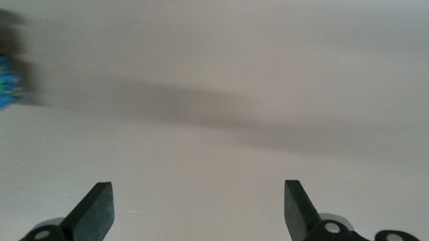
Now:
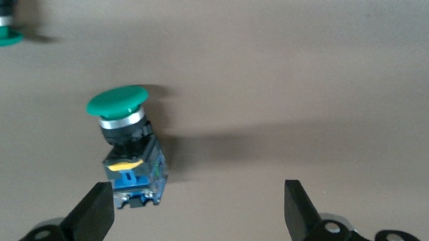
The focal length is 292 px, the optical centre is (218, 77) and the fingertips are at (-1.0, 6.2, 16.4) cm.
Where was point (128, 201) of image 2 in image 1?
out of view
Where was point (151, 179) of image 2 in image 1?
out of view
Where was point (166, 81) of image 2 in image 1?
[16, 8]
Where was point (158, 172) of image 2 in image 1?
out of view
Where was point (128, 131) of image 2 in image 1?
out of view
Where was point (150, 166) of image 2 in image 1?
out of view
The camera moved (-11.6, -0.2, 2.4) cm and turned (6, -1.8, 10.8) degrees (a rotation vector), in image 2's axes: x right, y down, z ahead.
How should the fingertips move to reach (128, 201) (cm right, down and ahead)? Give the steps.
Match in image 1: out of view, so can't triangulate
Depth by eye ~ 19.7 cm
Right of the camera = (x - centre x) * depth / focal length = (128 - 218) * 19.7 / 292 = -6.1 cm
Down from the camera = (y - centre y) * depth / focal length = (201 - 77) * 19.7 / 292 = 8.4 cm
Offset = (right, down, depth) - fingertips = (-6.1, 8.4, 19.7) - (-1.0, 6.2, 16.4) = (-5.1, 2.2, 3.3) cm
Would closing now pinch that exact spot? no
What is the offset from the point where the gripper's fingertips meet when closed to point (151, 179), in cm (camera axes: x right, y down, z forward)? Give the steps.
Match in image 1: out of view, so can't triangulate
Depth by eye ~ 19.2 cm
Right of the camera = (x - centre x) * depth / focal length = (151 - 218) * 19.2 / 292 = -4.4 cm
Down from the camera = (y - centre y) * depth / focal length = (179 - 77) * 19.2 / 292 = 6.7 cm
Offset = (right, down, depth) - fingertips = (-4.4, 6.7, 19.2) - (-1.0, 6.2, 16.4) = (-3.4, 0.5, 2.8) cm
Would closing now pinch that exact spot? no
